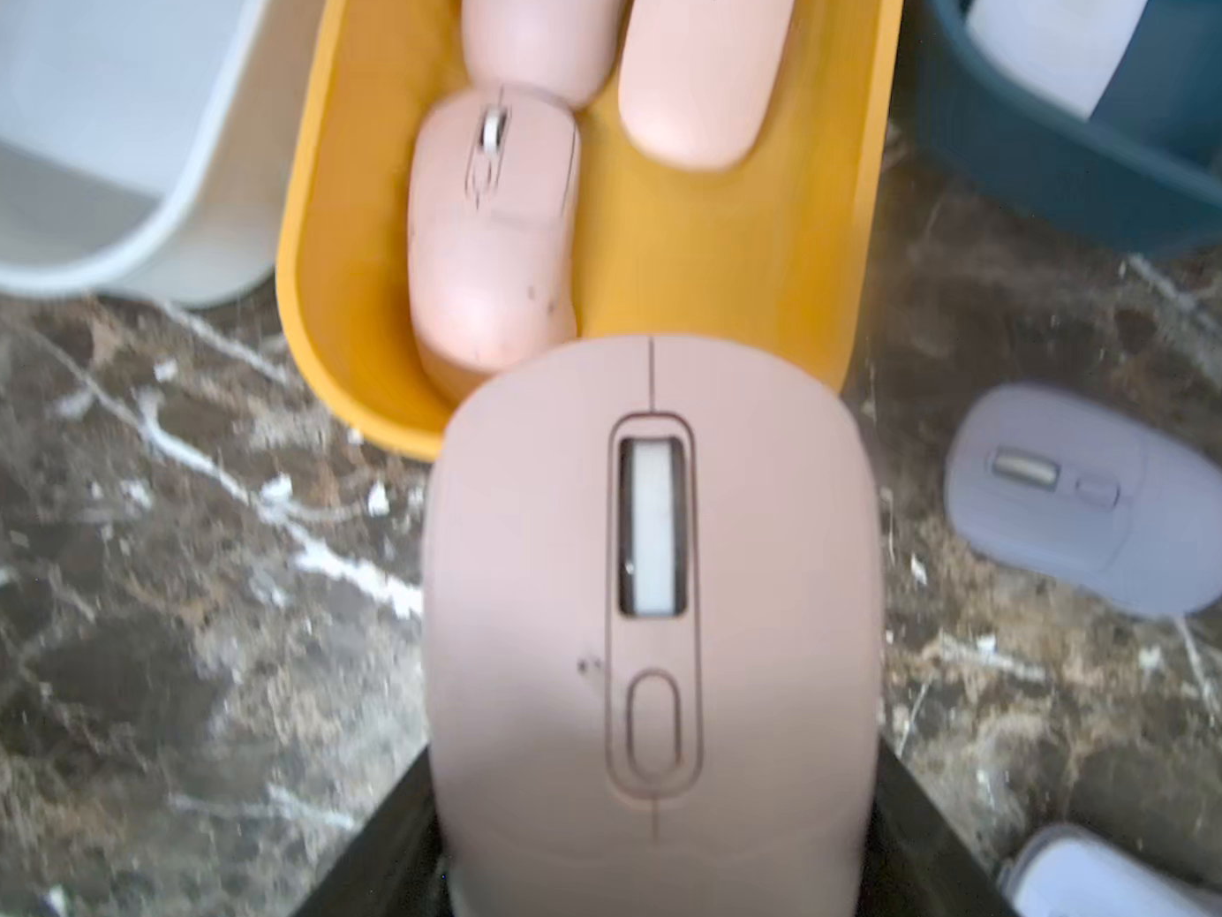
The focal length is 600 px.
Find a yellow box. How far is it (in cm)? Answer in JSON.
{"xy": [307, 257], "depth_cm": 17.3}
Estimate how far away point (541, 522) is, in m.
0.073
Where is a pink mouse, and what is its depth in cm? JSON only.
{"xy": [652, 589], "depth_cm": 7.0}
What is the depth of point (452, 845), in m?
0.073
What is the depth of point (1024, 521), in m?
0.201
